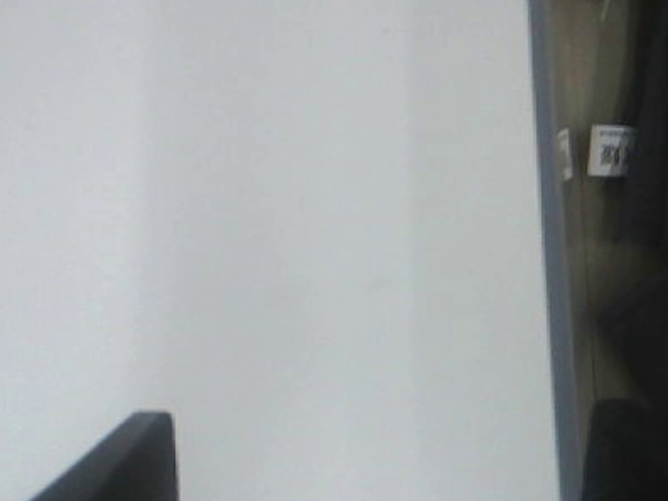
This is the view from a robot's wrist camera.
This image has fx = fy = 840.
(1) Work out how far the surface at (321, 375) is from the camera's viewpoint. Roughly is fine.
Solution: About 45cm.
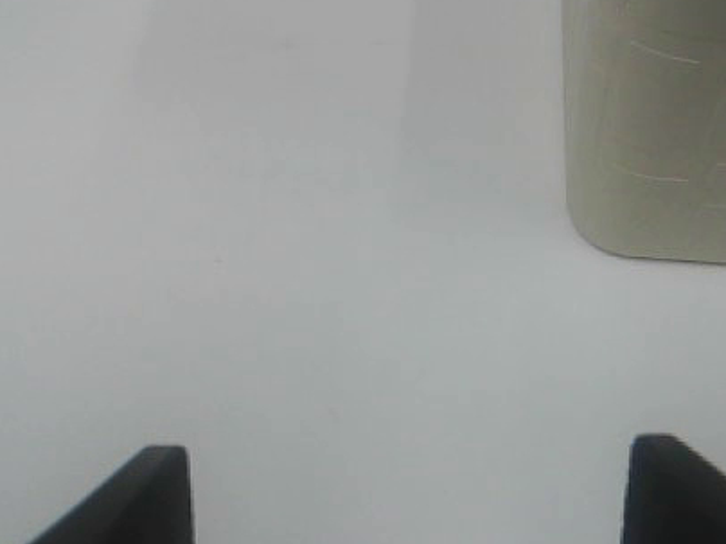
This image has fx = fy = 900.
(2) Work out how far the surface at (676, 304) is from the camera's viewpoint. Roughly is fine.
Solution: About 41cm.
